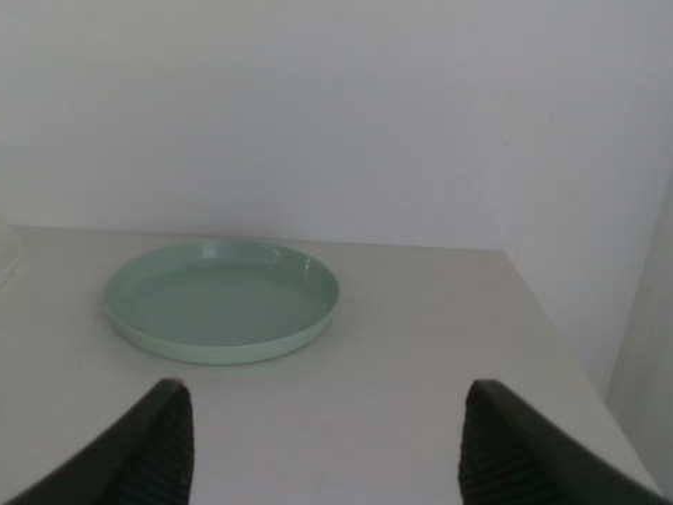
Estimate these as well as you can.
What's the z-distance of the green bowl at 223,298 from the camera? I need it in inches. roughly 20.9 in
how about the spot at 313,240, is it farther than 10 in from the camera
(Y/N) Y
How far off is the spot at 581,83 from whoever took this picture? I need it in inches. roughly 23.4 in
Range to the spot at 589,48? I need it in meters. roughly 0.582 m
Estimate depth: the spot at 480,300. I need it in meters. roughly 0.563 m
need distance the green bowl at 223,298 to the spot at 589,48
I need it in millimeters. roughly 390 mm
